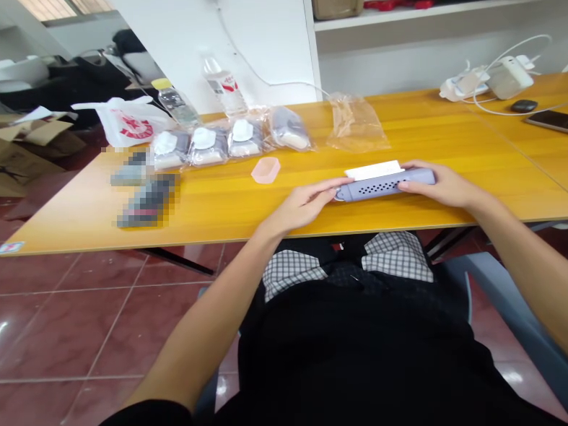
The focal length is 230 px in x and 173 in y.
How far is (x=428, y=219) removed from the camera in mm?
348

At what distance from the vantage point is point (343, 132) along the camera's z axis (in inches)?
19.12

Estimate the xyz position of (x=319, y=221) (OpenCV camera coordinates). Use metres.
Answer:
(0.062, 0.019, 0.394)

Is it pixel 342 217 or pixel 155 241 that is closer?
pixel 342 217

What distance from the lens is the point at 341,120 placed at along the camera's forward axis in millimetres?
552

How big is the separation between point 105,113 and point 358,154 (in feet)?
2.204

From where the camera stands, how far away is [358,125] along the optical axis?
48.9cm

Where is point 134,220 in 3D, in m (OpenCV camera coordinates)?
(-0.282, 0.016, 0.490)

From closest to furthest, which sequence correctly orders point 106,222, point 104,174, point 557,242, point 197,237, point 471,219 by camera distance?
point 471,219 < point 197,237 < point 106,222 < point 104,174 < point 557,242

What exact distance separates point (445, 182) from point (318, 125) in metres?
0.476

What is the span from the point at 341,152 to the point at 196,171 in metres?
0.337

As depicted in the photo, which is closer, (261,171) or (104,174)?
(261,171)

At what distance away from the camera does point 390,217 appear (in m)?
0.362

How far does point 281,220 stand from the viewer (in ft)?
1.118

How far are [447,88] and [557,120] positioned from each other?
313mm

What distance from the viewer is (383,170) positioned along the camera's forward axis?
0.347 m

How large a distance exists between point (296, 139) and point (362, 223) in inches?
11.03

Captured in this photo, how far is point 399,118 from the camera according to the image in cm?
53.0

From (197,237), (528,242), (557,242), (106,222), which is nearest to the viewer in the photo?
(528,242)

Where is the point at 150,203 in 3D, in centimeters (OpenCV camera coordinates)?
(-27.2, -3.0, 52.2)

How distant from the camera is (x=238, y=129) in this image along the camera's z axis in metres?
0.531

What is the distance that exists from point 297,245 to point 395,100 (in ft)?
2.014

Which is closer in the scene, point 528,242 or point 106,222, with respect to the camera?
point 528,242
